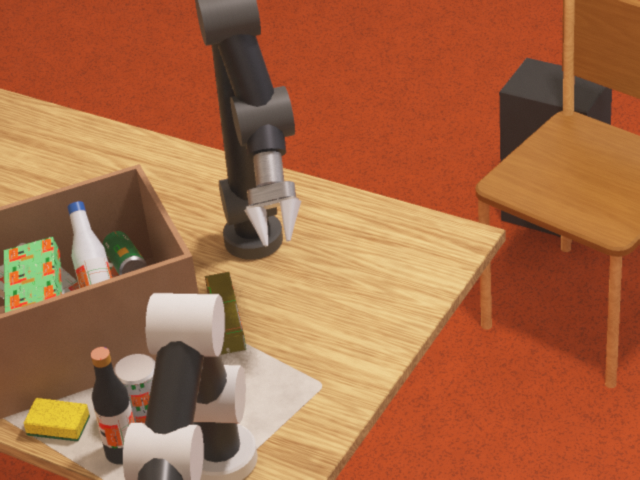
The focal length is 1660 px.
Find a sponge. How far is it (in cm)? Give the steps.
Pixel: (57, 419)
Opposite edges: (27, 416), (86, 423)
Apparent size = √((86 − 27)² + (423 − 416)²) = 59 px
Real size ≈ 10.4 cm
Distance = focal length × real size ÷ apparent size = 1660 × 10.4 ÷ 59 = 292.6 cm
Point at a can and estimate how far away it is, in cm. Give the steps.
Pixel: (122, 253)
Opposite edges: (110, 261), (133, 246)
Apparent size = √((133 − 110)² + (261 − 246)²) = 27 px
Real size ≈ 5.1 cm
Distance = focal length × real size ÷ apparent size = 1660 × 5.1 ÷ 27 = 313.6 cm
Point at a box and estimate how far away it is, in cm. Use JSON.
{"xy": [31, 273], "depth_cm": 293.2}
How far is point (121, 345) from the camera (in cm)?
293.2
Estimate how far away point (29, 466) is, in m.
4.12
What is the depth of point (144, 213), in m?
3.15
